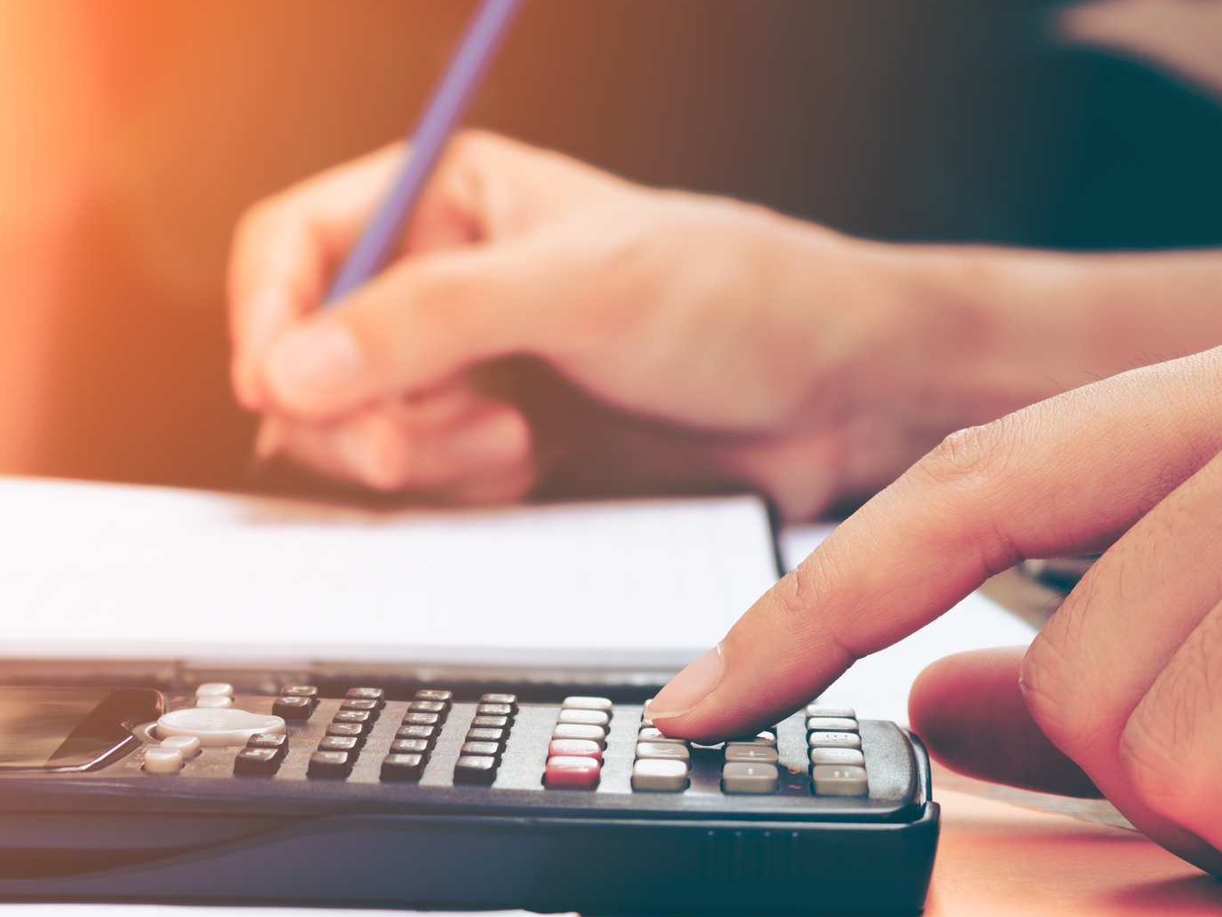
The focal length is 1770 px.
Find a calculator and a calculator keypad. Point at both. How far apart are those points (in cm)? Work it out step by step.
Calculator: pixel (322, 806), depth ≈ 19.5 cm
Calculator keypad: pixel (503, 746), depth ≈ 20.8 cm
Offset across the image ≈ 2.0 cm
Depth offset = 20.8 − 19.5 = 1.3 cm
Total distance = √(offset across the image² + depth offset²) = √(2.0² + 1.3²) = 2.4 cm
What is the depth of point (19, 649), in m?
0.273
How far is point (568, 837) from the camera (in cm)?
19.1
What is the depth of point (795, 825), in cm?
19.0
